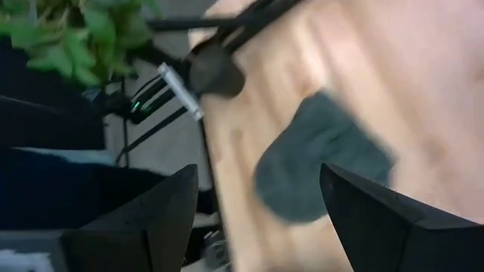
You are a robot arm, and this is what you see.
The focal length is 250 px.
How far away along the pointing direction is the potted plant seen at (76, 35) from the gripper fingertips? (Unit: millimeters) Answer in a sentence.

In the pointing direction, the distance still to close between the jaws and the potted plant seen at (76, 35) is 154 mm.

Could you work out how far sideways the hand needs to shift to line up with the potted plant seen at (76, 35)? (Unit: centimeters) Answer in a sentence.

The left/right gap between the gripper fingers and the potted plant seen at (76, 35) measures 16.6 cm left.

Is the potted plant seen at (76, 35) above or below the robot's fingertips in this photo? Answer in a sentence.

In the photo, the potted plant seen at (76, 35) is above the robot's fingertips.

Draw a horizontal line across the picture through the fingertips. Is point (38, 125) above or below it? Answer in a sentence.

In the picture, point (38, 125) is above the fingertips.

